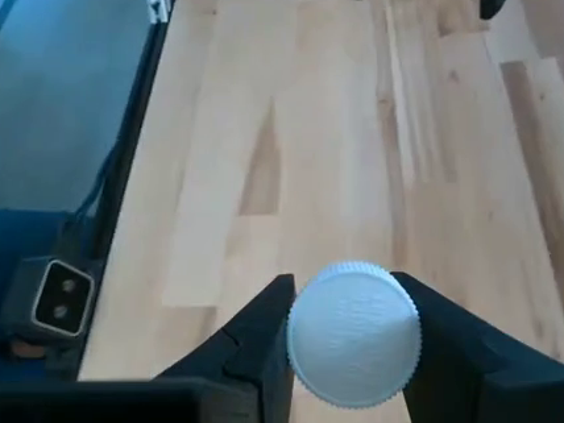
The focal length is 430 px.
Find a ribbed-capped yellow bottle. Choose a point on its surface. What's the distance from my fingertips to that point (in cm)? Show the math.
Where the fingertips would meet: at (346, 290), depth: about 10.9 cm
Ribbed-capped yellow bottle: at (352, 335), depth: about 8.0 cm
Ahead = object depth - fingertip depth = 8.0 - 10.9 = -2.9 cm
Right of the fingertips: about -0.2 cm
Down from the fingertips: about 0.4 cm
Straight-line distance = sqrt(ahead^2 + right^2 + down^2) = sqrt((-2.9)^2 + (-0.2)^2 + 0.4^2) = 2.9 cm
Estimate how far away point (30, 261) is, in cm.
27.0
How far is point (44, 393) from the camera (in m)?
0.035
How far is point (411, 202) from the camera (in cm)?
30.7
